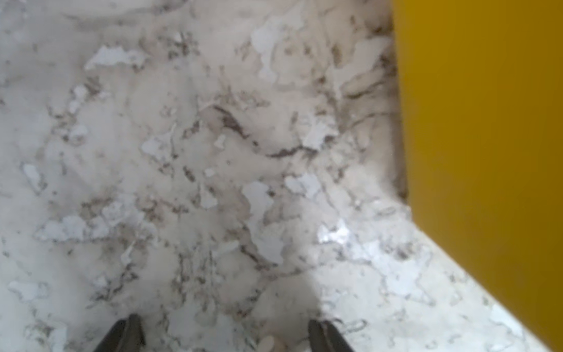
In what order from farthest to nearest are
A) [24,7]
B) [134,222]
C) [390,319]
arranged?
[390,319]
[134,222]
[24,7]

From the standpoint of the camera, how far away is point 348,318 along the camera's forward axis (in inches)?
4.24

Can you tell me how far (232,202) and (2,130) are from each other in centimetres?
5.8

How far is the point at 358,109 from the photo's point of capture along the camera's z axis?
0.09 m

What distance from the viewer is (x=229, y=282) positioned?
97 mm

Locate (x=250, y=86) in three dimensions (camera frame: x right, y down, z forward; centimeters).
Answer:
(-0.8, -2.0, 8.1)

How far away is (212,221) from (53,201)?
40 millimetres

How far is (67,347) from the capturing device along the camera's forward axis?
0.09 meters

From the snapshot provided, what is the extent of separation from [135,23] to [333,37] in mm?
46

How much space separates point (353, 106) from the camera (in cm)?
8.8

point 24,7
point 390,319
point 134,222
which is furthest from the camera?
point 390,319

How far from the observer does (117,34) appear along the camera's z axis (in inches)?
2.80

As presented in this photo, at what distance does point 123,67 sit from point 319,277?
0.07 meters

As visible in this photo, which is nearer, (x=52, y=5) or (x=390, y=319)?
(x=52, y=5)

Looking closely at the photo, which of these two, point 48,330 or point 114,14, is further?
point 48,330

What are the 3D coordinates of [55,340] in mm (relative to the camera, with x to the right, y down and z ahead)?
(-63, 43, 92)

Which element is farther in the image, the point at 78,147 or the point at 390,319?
the point at 390,319

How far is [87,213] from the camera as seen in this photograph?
8.3cm

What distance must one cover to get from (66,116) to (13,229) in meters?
0.03

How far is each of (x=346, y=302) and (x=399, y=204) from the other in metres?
0.03

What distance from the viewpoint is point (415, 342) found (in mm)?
115

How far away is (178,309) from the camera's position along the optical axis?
3.79 inches

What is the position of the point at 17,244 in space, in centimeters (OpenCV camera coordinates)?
(-6.8, 1.7, 8.1)
